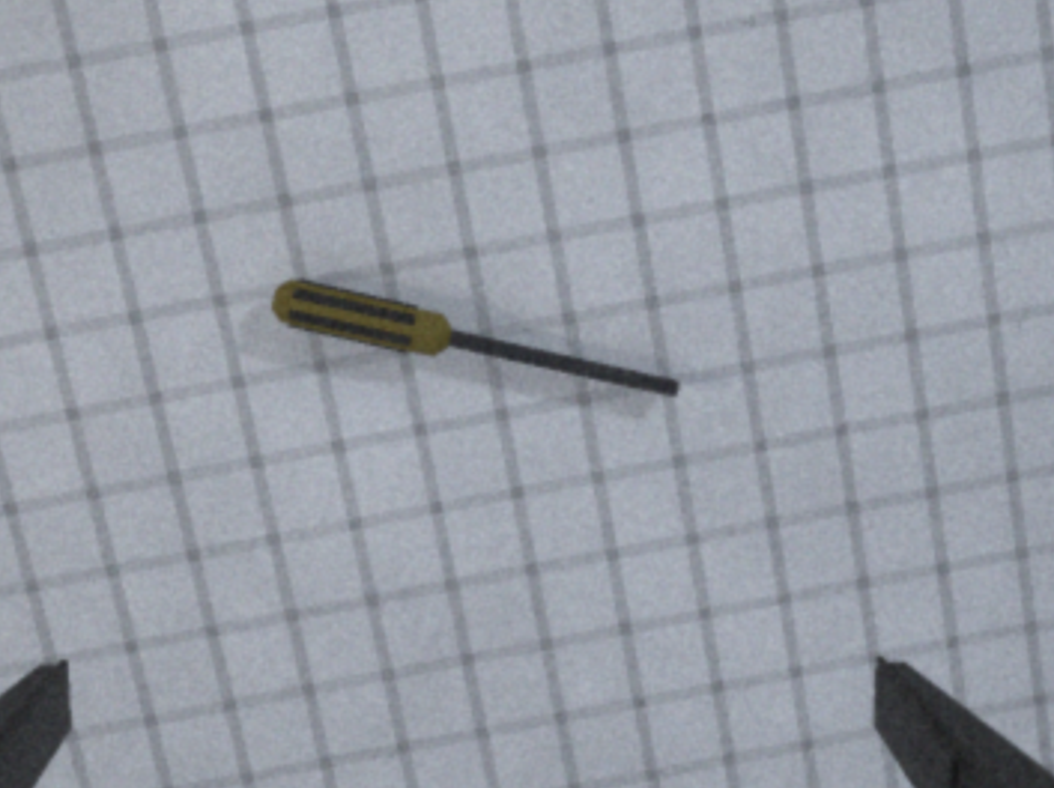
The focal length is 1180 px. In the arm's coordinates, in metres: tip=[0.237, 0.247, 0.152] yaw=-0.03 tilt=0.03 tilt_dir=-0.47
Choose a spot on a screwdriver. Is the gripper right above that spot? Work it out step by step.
Screwdriver: at (428, 332)
Where the gripper would land: (457, 371)
Gap right in the image ≈ -0.007 m
Gap up in the image ≈ 0.013 m
Image right, in the arm's axes = (cos(yaw), sin(yaw)) = (cos(-0.03), sin(-0.03)) = (1.000, -0.030)
Image up, in the arm's axes = (-sin(yaw), cos(yaw)) = (0.030, 1.000)
Move = gap right × image right + gap up × image up = -0.007 × (1.000, -0.030) + 0.013 × (0.030, 1.000) = (-0.007, 0.013) m
New position = tip + move = (0.237, 0.247) + (-0.007, 0.013) = (0.230, 0.260) m
Distance to move = √((-0.007)² + 0.013²) = 0.015 m
Lined up (within 0.02 m)? 0.015 < 0.02, so yes
